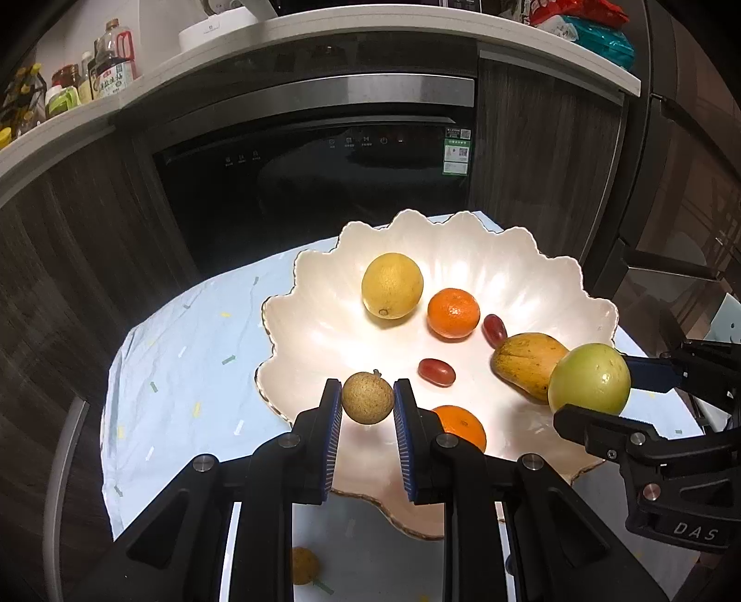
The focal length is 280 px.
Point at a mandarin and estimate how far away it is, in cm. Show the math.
Location: (453, 313)
Endpoints: (453, 288), (453, 339)
Size in the image = 339 − 288 = 51 px
True size ≈ 4.3 cm
Distance from the camera = focal length × true size / size in the image = 280 × 4.3 / 51 = 23.6 cm
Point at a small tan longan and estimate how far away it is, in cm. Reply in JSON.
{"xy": [367, 398], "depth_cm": 10.6}
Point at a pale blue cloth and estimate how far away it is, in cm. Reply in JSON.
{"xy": [185, 370], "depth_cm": 23.4}
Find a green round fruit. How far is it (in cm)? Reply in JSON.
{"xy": [589, 379], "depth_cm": 9.7}
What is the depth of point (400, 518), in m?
0.106
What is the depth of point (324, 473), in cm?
7.0
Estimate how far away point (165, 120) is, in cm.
31.8
